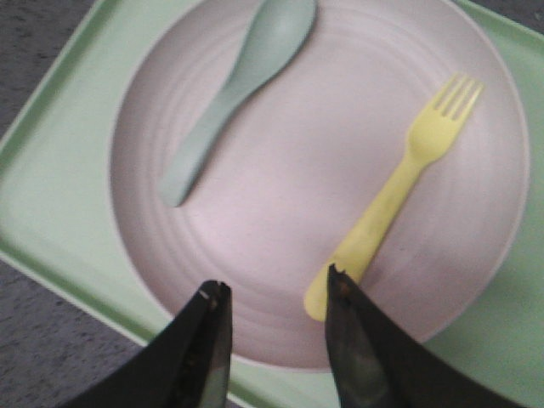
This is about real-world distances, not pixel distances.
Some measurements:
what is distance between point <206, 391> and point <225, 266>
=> 163 millimeters
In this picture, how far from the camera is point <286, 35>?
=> 260 millimeters
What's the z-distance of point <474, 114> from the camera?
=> 246 millimeters
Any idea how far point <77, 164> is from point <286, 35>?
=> 153 millimeters
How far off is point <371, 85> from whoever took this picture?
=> 256 millimeters
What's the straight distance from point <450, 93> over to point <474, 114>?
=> 18 millimeters
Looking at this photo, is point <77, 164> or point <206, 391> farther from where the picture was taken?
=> point <77, 164>
